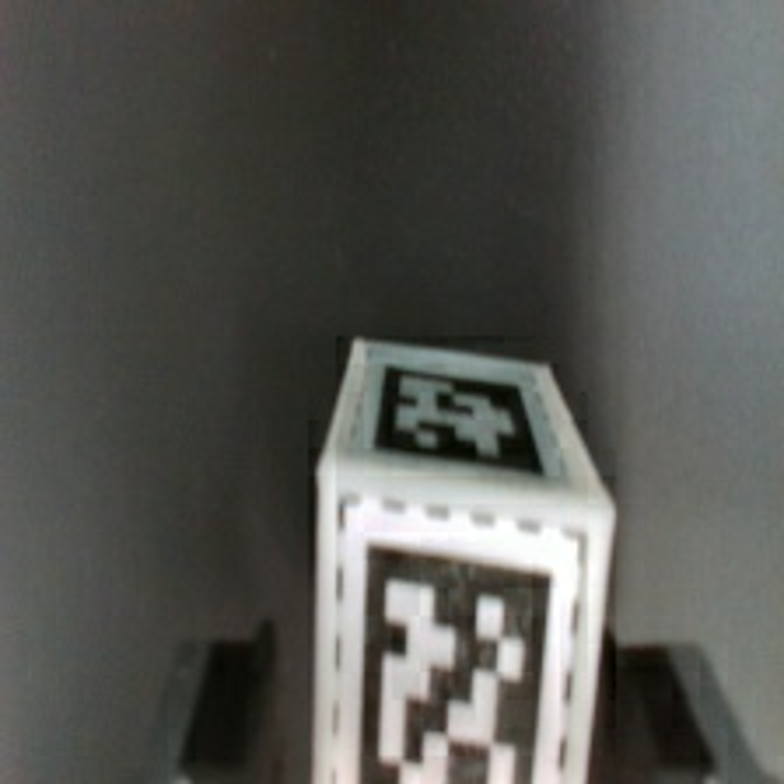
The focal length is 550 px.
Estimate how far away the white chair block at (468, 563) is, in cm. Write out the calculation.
Real size ≈ 3.1 cm
Endpoints: (315, 561), (606, 565)
Size in the image = √((606 - 315)² + (565 - 561)²) = 291 px
Distance from the camera = focal length × real size / size in the image = 550 × 3.1 / 291 = 5.9 cm
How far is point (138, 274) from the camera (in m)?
0.087
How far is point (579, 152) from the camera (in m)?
0.082
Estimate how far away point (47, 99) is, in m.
0.083
